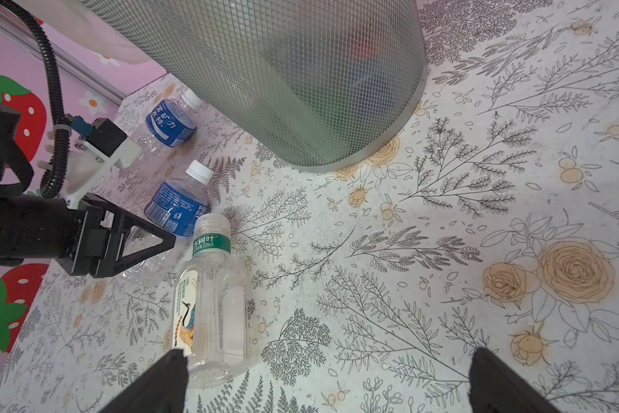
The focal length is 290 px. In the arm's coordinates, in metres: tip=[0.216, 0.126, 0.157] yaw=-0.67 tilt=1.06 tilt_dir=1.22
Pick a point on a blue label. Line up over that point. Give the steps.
Blue label: pixel (173, 211)
Where the gripper would land: (426, 371)
Gap right in the image ≈ -0.263 m
Gap up in the image ≈ 0.161 m
Image right, in the arm's axes = (cos(yaw), sin(yaw)) = (cos(-0.67), sin(-0.67)) = (0.784, -0.621)
Image up, in the arm's axes = (-sin(yaw), cos(yaw)) = (0.621, 0.784)
Move = gap right × image right + gap up × image up = -0.263 × (0.784, -0.621) + 0.161 × (0.621, 0.784) = (-0.106, 0.290) m
New position = tip + move = (0.216, 0.126) + (-0.106, 0.290) = (0.110, 0.416) m
Length of the move = √((-0.106)² + 0.290²) = 0.309 m
Lined up already (within 0.02 m)? 0.309 ≥ 0.02, so no
